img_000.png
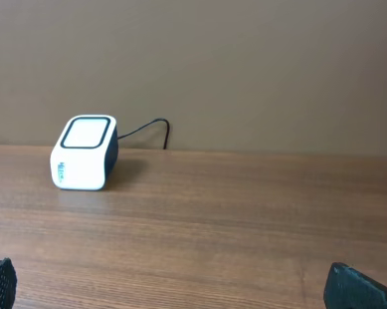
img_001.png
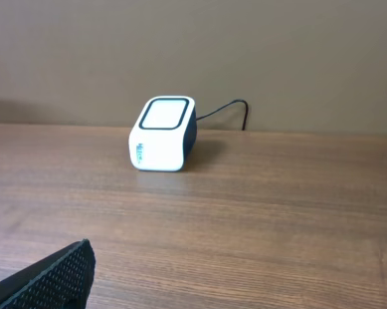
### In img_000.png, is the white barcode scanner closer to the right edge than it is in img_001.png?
no

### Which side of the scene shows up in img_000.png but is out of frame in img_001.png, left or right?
right

